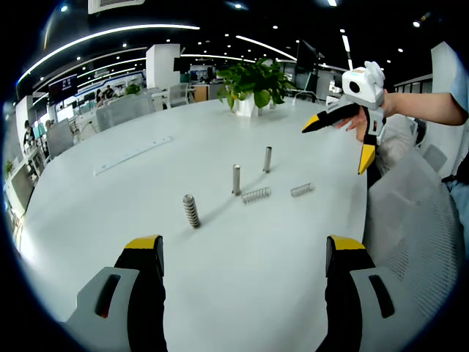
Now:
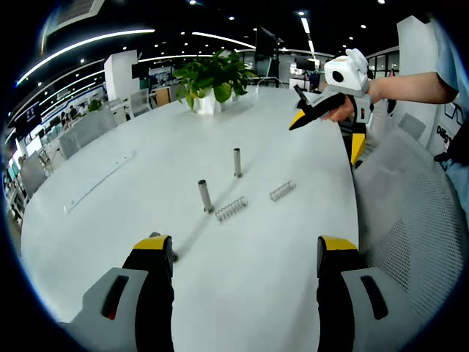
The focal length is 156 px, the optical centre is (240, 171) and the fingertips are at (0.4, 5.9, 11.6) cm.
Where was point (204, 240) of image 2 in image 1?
[228, 216]
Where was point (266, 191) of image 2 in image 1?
[288, 187]
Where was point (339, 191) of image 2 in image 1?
[352, 200]
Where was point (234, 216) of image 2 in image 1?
[257, 202]
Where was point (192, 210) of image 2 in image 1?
[221, 190]
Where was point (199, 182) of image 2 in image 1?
[234, 167]
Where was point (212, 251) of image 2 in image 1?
[233, 226]
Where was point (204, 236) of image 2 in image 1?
[228, 214]
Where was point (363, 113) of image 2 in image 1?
[376, 125]
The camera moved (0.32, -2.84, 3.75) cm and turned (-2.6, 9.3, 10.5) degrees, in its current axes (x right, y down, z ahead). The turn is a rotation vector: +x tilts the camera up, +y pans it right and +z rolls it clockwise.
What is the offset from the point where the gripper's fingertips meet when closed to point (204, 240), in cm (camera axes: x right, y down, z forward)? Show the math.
Match in image 1: (228, 216)
Lens distortion: too large to triangulate
Estimated depth: about 19.2 cm
Right of the camera: about -4.9 cm
Down from the camera: about 9.3 cm
From the fingertips = (right, down, depth) - fingertips = (-4.9, 9.3, 19.2) - (0.4, 5.9, 11.6) = (-5.3, 3.4, 7.6) cm
Is that point where the fingertips would close? no
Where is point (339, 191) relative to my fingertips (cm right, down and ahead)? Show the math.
Match in image 1: (352, 200)
Lens distortion: too large to triangulate
Estimated depth: about 25.2 cm
Right of the camera: about 18.8 cm
Down from the camera: about 3.9 cm
From the fingertips = (right, down, depth) - fingertips = (18.8, 3.9, 25.2) - (0.4, 5.9, 11.6) = (18.4, -2.0, 13.6) cm
Is that point where the fingertips would close? no
